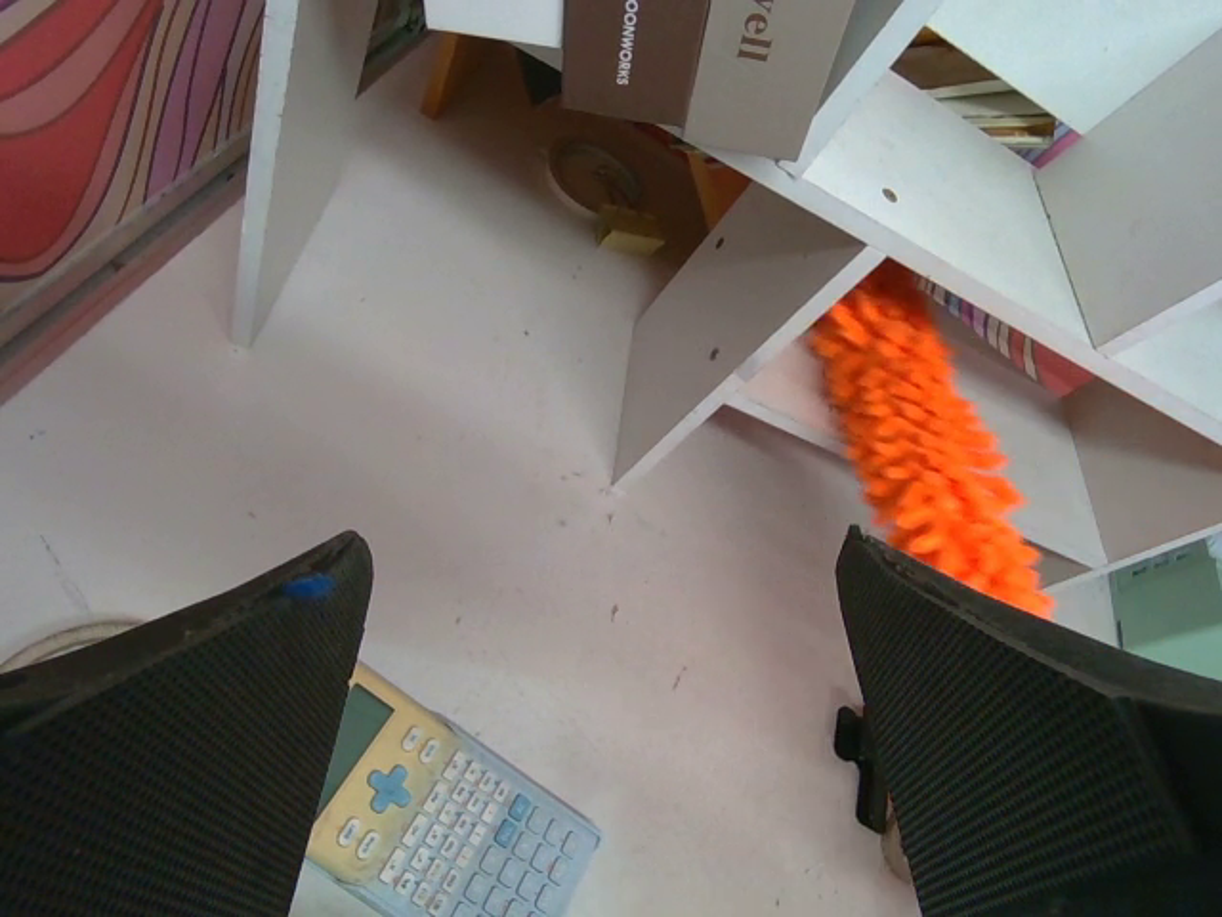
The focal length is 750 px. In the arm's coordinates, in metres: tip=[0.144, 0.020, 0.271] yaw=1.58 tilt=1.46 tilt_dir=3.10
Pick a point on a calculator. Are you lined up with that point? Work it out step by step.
Calculator: pixel (430, 826)
Where the gripper would land if lowered vertically: (355, 765)
Offset right in the image ≈ 0.038 m
Offset up in the image ≈ -0.023 m
Image right, in the arm's axes = (cos(yaw), sin(yaw)) = (cos(1.58), sin(1.58)) = (-0.009, 1.000)
Image up, in the arm's axes = (-sin(yaw), cos(yaw)) = (-1.000, -0.009)
Move = offset right · image right + offset up · image up = 0.038 · (-0.009, 1.000) + (-0.023) · (-1.000, -0.009) = (0.023, 0.038) m
Target = tip + move = (0.144, 0.020) + (0.023, 0.038) = (0.167, 0.058) m
Distance to move = √(0.023² + 0.038²) = 0.044 m
Lined up (within 0.02 m)? 0.044 ≥ 0.02, so no
